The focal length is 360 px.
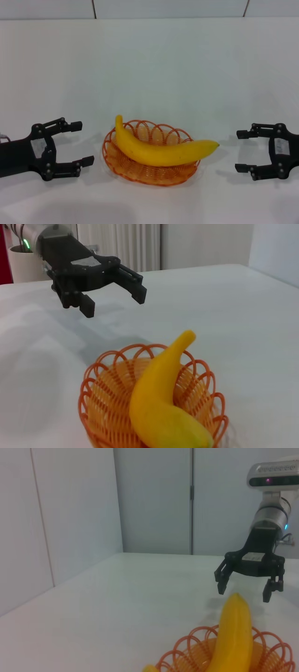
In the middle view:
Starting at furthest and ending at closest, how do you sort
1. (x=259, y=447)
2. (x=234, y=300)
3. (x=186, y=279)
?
(x=186, y=279)
(x=234, y=300)
(x=259, y=447)

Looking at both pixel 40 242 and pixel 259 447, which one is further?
pixel 40 242

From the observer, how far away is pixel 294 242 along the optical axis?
74.7 cm

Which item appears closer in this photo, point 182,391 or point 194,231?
point 182,391

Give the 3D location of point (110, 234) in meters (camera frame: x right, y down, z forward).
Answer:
(-0.188, -0.494, 1.780)

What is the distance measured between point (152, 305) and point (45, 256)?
0.773 ft

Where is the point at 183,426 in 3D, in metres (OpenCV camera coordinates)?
(0.022, 0.057, 0.230)

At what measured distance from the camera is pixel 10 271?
3065 mm

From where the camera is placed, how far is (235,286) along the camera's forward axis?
760 mm

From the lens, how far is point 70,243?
481 millimetres

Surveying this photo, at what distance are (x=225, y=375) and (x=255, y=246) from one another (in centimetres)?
52.7

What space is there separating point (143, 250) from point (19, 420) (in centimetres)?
154.6

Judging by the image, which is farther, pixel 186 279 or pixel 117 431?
pixel 186 279

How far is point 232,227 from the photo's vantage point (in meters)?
1.123

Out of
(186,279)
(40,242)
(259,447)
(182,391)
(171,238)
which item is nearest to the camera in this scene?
(259,447)

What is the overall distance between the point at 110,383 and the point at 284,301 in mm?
428

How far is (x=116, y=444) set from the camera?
310 millimetres

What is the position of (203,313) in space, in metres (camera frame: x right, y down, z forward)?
(0.092, -0.038, 0.625)

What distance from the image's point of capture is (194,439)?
22.0cm

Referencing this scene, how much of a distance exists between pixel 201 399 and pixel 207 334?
213mm

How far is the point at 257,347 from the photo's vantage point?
50.7 centimetres

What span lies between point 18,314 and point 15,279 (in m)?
1.995

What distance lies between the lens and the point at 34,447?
0.324 meters
